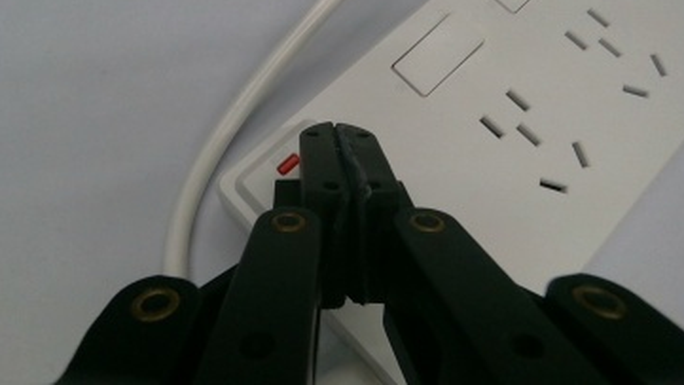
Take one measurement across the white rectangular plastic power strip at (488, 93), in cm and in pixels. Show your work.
True size: about 8.4 cm
Edges: (418, 11), (609, 235)
Apparent size = sqrt((609 - 418)^2 + (235 - 11)^2) = 294 px
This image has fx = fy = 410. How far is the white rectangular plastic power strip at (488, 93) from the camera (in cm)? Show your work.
Depth = focal length * true size / apparent size = 410 * 8.4 / 294 = 11.7 cm
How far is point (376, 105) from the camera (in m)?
0.118
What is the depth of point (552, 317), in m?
0.060
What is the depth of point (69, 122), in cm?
13.7
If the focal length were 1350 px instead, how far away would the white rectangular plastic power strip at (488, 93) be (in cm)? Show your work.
Depth = focal length * true size / apparent size = 1350 * 8.4 / 294 = 38.6 cm
